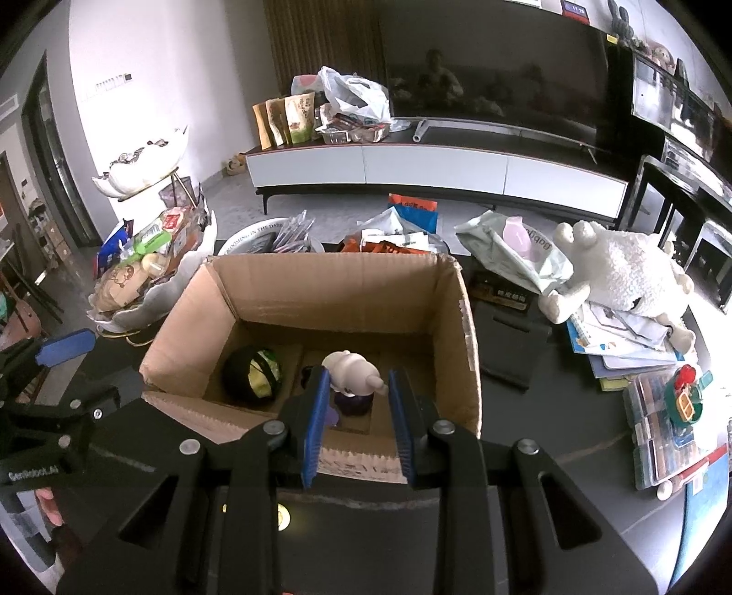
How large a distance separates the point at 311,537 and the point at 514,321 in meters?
0.311

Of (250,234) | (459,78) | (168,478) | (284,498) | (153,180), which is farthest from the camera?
(459,78)

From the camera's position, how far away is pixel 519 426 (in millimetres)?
239

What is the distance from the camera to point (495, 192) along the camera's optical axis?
109.1cm

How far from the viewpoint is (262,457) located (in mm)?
64

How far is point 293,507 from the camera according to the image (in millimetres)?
211

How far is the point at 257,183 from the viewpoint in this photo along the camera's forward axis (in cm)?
140.8

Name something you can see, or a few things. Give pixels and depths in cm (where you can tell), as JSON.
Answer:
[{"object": "black-and-yellow ball", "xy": [252, 373], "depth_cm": 24.7}, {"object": "white bowl", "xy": [247, 236], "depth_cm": 45.0}, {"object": "white plush sheep", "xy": [627, 270]}]

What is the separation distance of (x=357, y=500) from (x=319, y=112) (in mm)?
1435

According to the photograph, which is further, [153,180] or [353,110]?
[353,110]

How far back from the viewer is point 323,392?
0.100 meters

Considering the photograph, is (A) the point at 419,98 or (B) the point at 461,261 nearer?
(B) the point at 461,261

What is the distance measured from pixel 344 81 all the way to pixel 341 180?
0.516 metres

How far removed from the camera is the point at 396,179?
1197 mm

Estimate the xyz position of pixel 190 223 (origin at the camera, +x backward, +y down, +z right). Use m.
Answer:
(-0.365, -0.116, -0.260)

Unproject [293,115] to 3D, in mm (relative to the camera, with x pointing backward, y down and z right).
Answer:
(-1155, -908, -325)

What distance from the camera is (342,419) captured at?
0.267 m

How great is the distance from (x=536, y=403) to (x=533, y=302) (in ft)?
0.467
